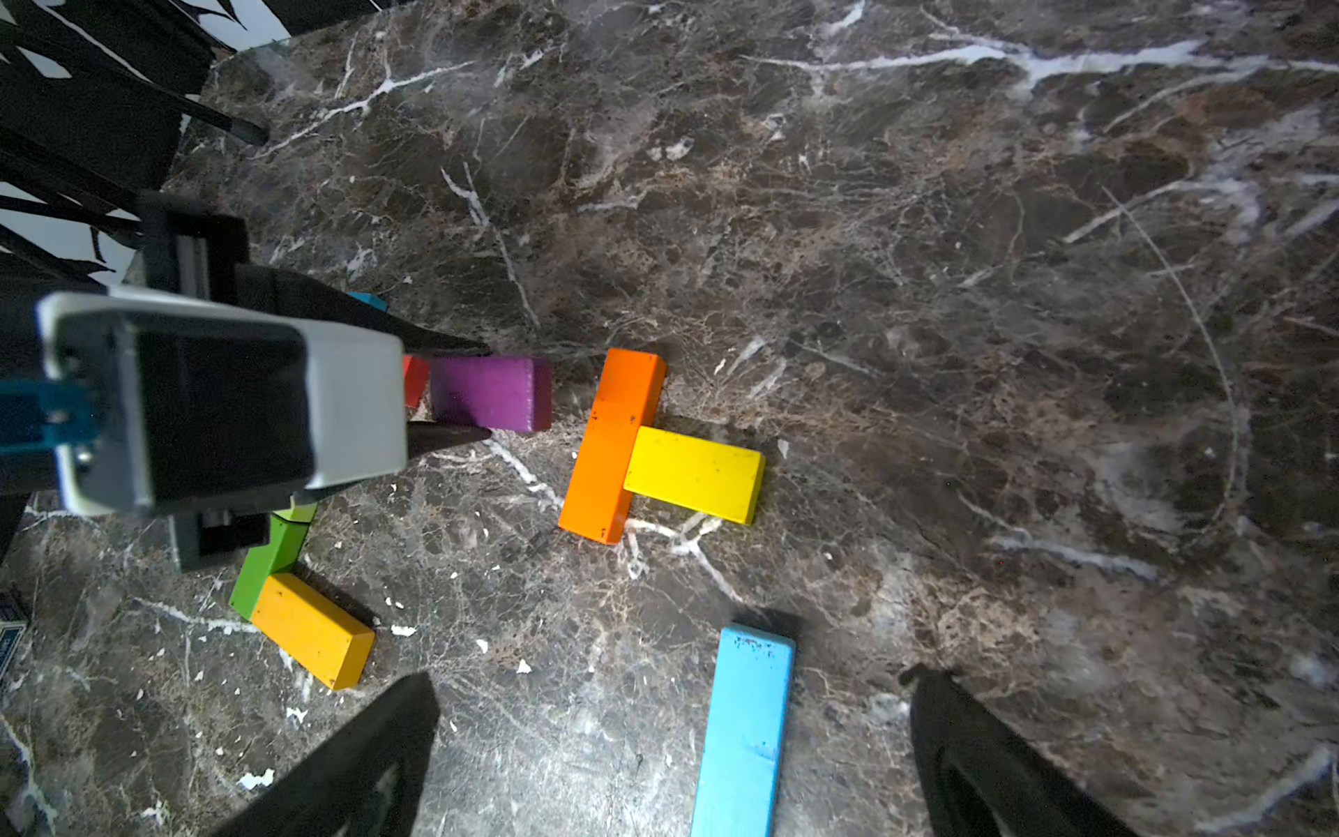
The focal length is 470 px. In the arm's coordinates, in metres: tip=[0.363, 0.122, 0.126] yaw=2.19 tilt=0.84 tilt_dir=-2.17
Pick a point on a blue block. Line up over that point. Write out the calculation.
Blue block: at (747, 724)
Going straight down, the gripper lands at: (756, 647)
Offset right in the picture ≈ -0.006 m
Offset up in the picture ≈ -0.025 m
Picture right, in the arm's axes = (cos(yaw), sin(yaw)) = (cos(2.19), sin(2.19)) = (-0.580, 0.814)
Picture up, in the arm's axes = (-sin(yaw), cos(yaw)) = (-0.814, -0.580)
Move = offset right · picture right + offset up · picture up = -0.006 · (-0.580, 0.814) + (-0.025) · (-0.814, -0.580) = (0.024, 0.010) m
Target = tip + move = (0.363, 0.122) + (0.024, 0.010) = (0.387, 0.132) m
Length of the move = √(0.024² + 0.010²) = 0.026 m
Lined up already (within 0.02 m)? 0.026 ≥ 0.02, so no
